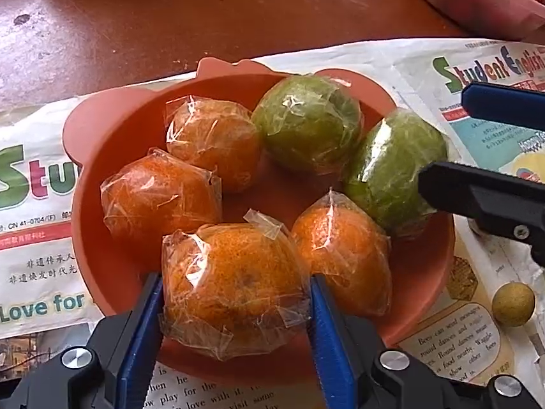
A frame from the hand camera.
the green fruit at column 306, row 119 grasp width (centimeters):
4.1
the orange plate at column 115, row 124 distance from viewpoint (centimeters):
15.2
